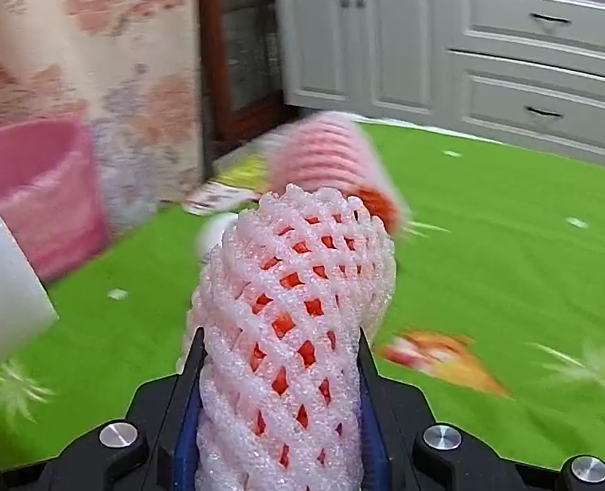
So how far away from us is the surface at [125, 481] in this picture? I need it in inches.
The estimated depth of the surface at [125, 481] from the camera is 2.7 inches.
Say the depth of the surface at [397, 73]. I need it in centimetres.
The surface at [397, 73] is at a depth of 177.2 centimetres.
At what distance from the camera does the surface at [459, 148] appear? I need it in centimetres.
In this image, the depth of the surface at [459, 148] is roughly 45.9 centimetres.
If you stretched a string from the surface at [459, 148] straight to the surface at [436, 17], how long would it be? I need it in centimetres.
The Euclidean distance from the surface at [459, 148] to the surface at [436, 17] measures 135.0 centimetres.
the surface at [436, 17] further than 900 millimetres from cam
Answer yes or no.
Yes
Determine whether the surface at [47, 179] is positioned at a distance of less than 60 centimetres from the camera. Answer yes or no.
Yes
